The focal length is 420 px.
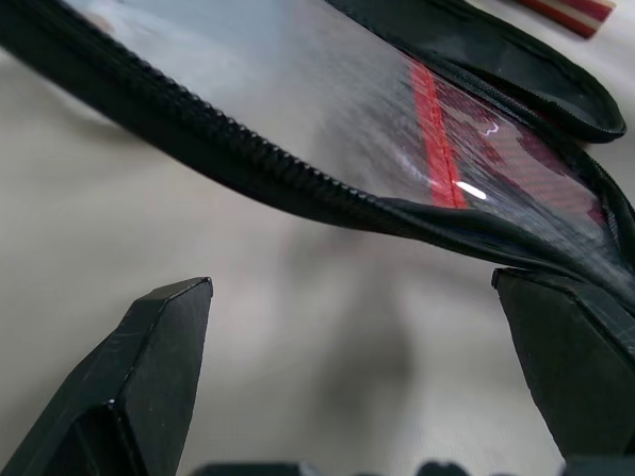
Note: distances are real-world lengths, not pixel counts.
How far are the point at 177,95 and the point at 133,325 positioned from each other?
0.125ft

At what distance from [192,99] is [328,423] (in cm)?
8.6

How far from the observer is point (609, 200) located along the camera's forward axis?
175mm

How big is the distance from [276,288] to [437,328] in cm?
5.3

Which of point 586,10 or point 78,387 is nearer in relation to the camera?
point 78,387

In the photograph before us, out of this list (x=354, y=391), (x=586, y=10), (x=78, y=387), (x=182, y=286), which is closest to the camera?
(x=78, y=387)

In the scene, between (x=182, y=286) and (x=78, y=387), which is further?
(x=182, y=286)

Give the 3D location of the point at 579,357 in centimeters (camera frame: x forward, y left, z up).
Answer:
(7.3, -4.5, -2.1)

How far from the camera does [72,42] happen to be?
6.5cm

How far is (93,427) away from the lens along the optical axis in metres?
0.057

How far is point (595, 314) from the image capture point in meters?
0.070

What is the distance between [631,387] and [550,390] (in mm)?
22

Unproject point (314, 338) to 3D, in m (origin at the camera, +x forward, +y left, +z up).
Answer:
(0.123, 0.001, -0.029)

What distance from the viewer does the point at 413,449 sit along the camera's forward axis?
113mm

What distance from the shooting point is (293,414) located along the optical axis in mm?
108

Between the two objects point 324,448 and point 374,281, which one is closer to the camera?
point 324,448

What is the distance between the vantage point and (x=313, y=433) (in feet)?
0.351

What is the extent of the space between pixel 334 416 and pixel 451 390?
3.7 centimetres

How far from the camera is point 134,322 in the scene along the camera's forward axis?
0.070 meters

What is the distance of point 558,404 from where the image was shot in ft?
0.263

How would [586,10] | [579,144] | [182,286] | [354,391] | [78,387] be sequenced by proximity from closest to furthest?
[78,387] < [182,286] < [354,391] < [579,144] < [586,10]

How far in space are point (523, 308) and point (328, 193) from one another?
5.3cm

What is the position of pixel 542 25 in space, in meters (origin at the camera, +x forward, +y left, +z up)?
(0.334, -0.179, 0.169)
